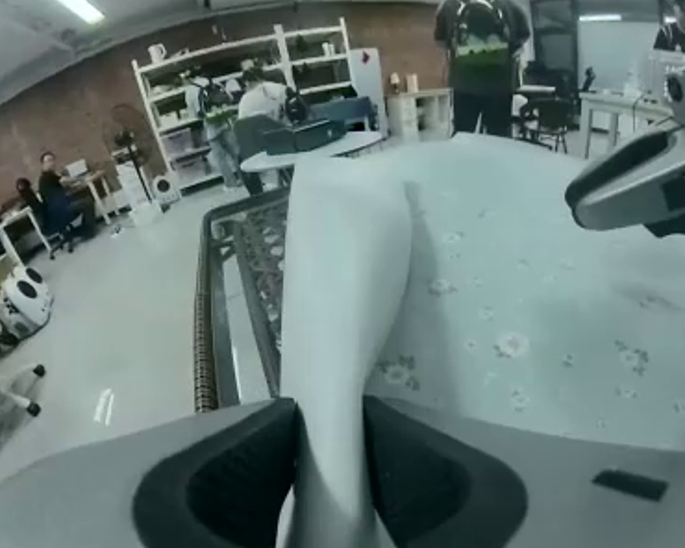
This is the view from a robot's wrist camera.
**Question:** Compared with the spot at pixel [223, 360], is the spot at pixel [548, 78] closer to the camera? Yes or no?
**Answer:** No.

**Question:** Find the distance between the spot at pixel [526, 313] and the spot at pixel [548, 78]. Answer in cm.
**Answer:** The 3D distance between the spot at pixel [526, 313] and the spot at pixel [548, 78] comes to 372.9 cm.

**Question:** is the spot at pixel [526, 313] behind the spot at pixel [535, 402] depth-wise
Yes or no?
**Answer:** Yes.

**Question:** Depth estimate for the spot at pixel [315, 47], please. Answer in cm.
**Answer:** From where the picture was taken, the spot at pixel [315, 47] is about 345.1 cm away.

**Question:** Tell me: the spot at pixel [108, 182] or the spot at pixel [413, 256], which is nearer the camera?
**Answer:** Between the spot at pixel [108, 182] and the spot at pixel [413, 256], the one more in the foreground is the spot at pixel [413, 256].

